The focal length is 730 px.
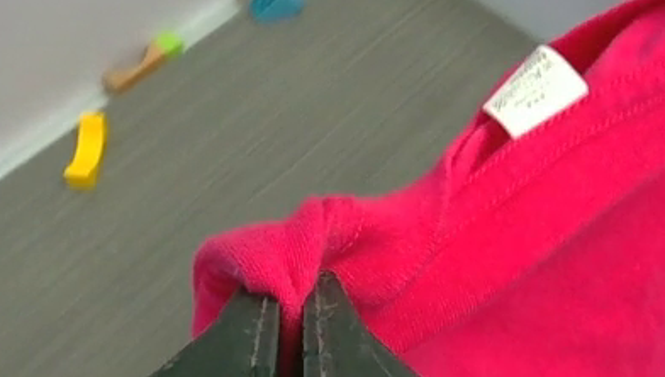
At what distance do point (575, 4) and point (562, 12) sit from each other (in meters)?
0.023

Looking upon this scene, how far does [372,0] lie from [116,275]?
47.3 cm

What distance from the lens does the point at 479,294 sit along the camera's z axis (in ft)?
0.522

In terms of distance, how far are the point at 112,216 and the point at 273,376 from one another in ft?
2.198

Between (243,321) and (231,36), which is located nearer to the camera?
(243,321)

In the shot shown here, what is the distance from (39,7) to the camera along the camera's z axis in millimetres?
682

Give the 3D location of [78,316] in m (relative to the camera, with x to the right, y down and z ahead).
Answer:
(-0.235, 0.119, 0.668)

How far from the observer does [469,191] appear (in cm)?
16.4

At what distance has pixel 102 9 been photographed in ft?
2.465

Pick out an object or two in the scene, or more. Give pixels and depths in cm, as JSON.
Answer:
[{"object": "white neck label", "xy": [533, 90], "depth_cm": 17.8}]

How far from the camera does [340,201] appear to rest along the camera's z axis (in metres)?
0.149

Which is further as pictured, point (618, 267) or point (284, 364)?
point (618, 267)

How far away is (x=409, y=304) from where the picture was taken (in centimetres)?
15.4

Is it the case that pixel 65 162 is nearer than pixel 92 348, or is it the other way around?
pixel 92 348

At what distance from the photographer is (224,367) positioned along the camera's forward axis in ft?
0.287

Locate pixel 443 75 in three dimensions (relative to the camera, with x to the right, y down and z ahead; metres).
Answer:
(0.129, -0.132, 0.867)

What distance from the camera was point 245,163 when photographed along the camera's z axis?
0.776 m

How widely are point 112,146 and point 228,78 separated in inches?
6.08
